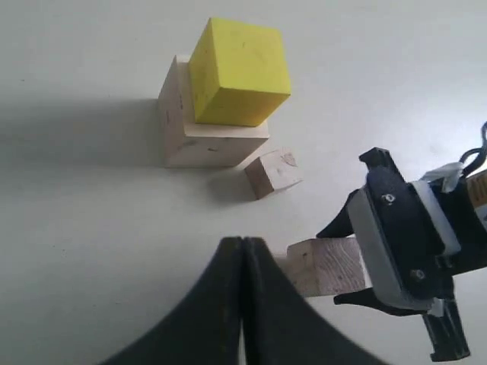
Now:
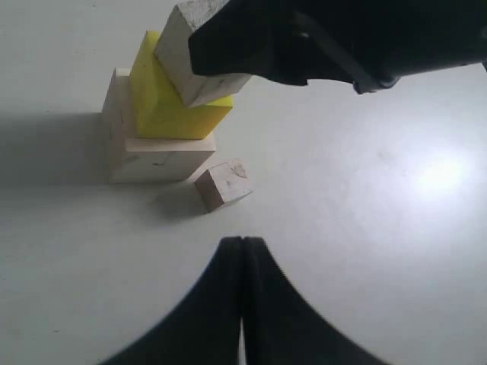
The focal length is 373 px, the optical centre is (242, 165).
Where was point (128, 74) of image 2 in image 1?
[187, 60]
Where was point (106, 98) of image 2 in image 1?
[165, 84]
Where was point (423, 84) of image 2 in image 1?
[481, 75]
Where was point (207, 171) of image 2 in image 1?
[258, 158]
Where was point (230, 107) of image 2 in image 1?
[288, 94]
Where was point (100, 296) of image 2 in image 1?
[156, 273]
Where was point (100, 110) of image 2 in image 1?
[157, 97]
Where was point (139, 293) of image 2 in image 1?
[191, 273]
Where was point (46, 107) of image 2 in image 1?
[108, 92]
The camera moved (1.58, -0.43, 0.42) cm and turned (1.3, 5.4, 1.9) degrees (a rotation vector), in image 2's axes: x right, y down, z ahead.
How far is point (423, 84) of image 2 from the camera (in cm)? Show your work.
Same point in image 1: (481, 75)
Lens distortion: small
Without the rotation = (481, 75) rotated by (-1.3, -5.4, -1.9) degrees = (430, 82)
Shift in x = 430 - 423 = 7 px, too small to triangulate
Depth ≈ 69.3 cm
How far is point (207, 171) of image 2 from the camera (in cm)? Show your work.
Same point in image 1: (258, 158)
Lens distortion: small
Without the rotation = (258, 158) rotated by (-1.3, -5.4, -1.9) degrees = (223, 167)
Shift in x = 223 - 207 = 16 px
Pixels from centre = 223 - 242 = -19 px
Depth = (focal length × move right - pixels from centre × move ahead) / shift = (373 × 1.58 - (-19) × 0.42) / 16 = (589.34 - (-7.98)) / 16 = 597.32 / 16 = 37.3 cm
